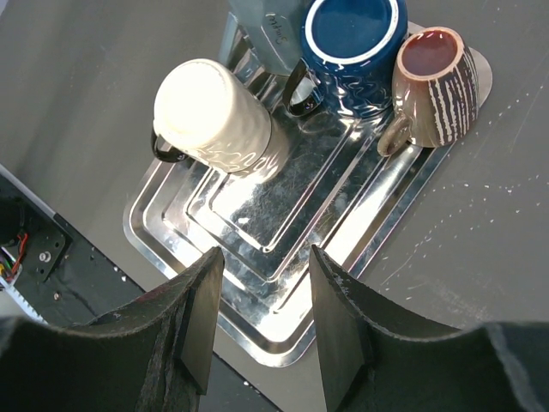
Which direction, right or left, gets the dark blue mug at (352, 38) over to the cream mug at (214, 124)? left
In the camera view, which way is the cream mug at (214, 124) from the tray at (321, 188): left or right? left
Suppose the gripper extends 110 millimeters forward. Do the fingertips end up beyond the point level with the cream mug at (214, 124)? no
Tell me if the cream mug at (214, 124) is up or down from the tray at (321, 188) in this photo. up
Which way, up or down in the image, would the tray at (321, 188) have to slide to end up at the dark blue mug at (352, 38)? up
